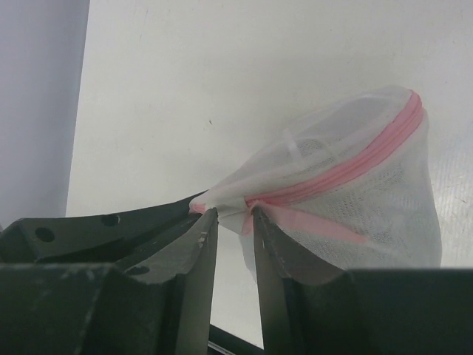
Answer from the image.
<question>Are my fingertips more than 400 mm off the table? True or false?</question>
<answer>false</answer>
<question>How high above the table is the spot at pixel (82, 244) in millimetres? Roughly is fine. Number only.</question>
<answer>247</answer>
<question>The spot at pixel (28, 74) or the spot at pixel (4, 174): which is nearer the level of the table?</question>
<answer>spot at pixel (28, 74)</answer>
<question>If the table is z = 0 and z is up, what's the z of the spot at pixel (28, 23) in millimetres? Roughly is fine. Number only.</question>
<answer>50</answer>
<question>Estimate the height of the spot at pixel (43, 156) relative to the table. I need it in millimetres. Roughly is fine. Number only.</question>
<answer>0</answer>
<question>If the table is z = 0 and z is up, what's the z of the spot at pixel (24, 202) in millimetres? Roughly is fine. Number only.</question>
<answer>25</answer>
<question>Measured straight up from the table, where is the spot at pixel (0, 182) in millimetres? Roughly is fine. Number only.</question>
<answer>68</answer>
